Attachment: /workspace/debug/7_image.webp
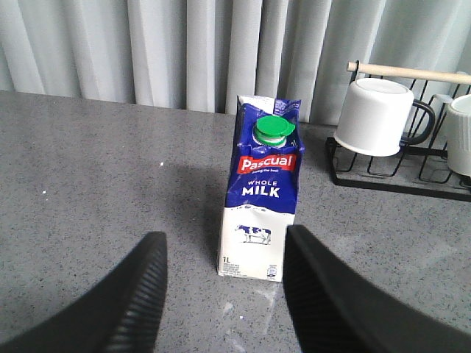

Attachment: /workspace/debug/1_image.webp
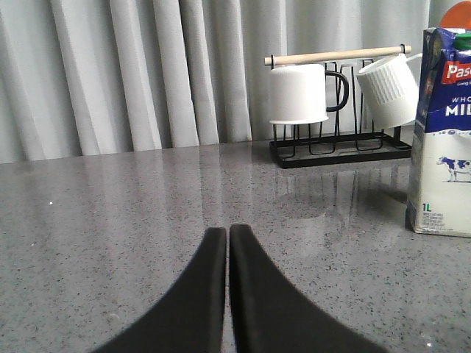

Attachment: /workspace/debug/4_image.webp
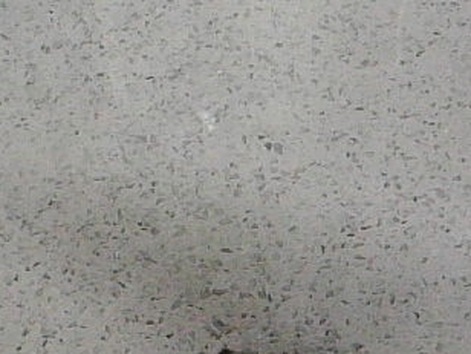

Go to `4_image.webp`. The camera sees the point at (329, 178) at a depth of 25 cm.
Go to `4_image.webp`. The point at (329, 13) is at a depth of 30 cm.
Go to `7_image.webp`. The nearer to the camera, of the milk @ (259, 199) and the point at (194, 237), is the milk @ (259, 199).
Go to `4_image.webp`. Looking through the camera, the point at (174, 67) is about 29 cm away.
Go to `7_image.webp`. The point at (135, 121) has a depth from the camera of 70 cm.
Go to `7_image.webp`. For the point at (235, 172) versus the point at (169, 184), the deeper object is the point at (169, 184).
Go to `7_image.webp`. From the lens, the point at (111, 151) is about 61 cm away.
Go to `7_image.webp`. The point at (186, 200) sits 52 cm from the camera.
